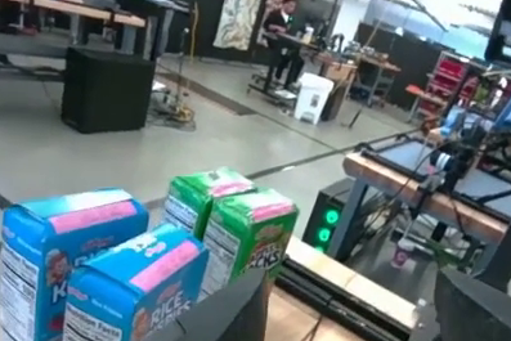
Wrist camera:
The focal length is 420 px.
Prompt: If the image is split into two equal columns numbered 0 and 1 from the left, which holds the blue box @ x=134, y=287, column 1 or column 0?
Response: column 0

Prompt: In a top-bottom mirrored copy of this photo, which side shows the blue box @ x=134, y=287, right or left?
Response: left

